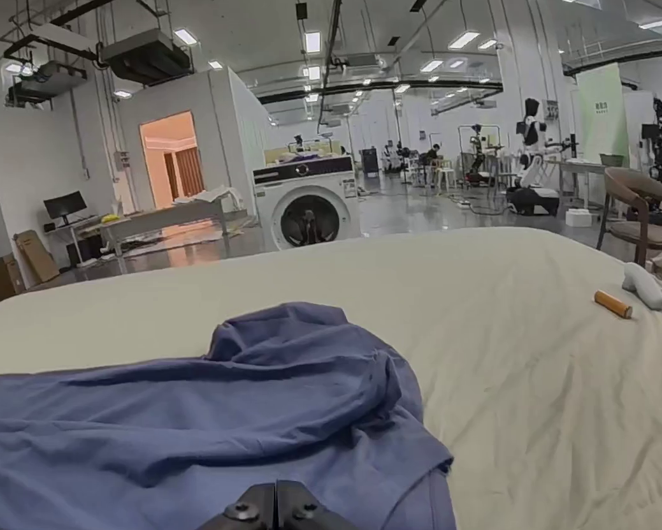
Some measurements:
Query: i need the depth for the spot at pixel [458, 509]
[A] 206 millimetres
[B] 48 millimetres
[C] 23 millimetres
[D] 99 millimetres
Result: [A] 206 millimetres
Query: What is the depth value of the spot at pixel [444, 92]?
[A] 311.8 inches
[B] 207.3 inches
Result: [A] 311.8 inches
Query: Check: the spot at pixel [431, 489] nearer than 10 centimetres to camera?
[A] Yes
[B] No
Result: [B] No
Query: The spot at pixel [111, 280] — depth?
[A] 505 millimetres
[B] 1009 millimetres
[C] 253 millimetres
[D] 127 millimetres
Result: [B] 1009 millimetres
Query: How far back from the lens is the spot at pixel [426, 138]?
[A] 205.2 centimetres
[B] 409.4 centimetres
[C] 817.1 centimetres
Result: [C] 817.1 centimetres
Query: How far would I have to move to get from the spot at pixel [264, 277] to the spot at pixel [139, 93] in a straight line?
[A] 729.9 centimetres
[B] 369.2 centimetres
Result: [A] 729.9 centimetres
